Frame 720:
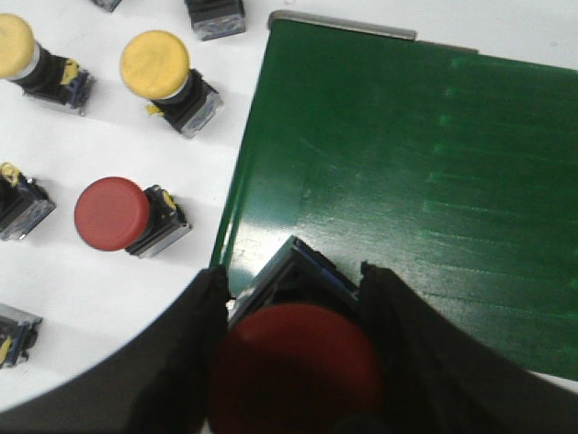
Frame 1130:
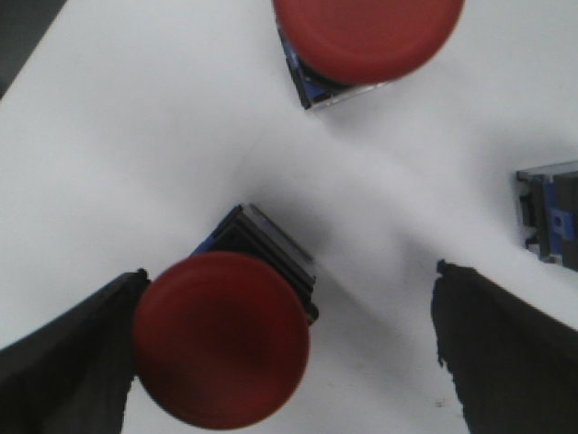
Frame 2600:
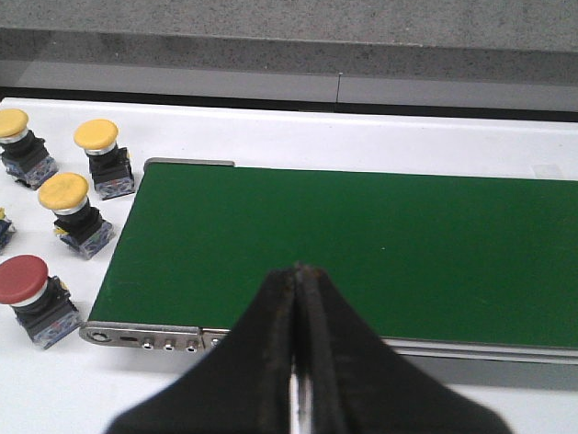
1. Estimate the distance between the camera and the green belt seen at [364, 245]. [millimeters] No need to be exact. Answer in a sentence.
The camera is 341 millimeters from the green belt seen at [364, 245].
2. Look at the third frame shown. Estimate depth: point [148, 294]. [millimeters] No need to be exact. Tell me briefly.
315 millimeters from the camera.
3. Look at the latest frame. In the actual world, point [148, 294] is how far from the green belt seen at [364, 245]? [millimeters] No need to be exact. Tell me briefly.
Straight line: 159 millimeters.
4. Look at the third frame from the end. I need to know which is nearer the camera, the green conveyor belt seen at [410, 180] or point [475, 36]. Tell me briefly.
Should be the green conveyor belt seen at [410, 180].
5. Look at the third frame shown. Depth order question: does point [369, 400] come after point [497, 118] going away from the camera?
No.
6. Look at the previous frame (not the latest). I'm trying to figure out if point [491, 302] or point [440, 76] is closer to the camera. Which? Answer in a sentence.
Point [491, 302] sits closer.
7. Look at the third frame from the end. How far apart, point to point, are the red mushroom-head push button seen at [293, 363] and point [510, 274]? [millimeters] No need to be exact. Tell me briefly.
159 millimeters
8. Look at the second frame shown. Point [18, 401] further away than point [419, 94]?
No.
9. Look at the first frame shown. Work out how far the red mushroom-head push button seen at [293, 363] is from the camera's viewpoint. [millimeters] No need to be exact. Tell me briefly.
99 millimeters, roughly.
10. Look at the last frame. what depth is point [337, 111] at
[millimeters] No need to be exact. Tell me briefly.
549 millimeters.
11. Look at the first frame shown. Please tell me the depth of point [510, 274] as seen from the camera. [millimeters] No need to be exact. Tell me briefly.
219 millimeters from the camera.
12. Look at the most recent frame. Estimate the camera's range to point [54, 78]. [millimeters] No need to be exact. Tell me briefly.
Roughly 539 millimeters.
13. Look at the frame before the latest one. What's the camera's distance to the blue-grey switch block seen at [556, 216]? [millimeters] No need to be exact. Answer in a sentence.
The depth is 139 millimeters.
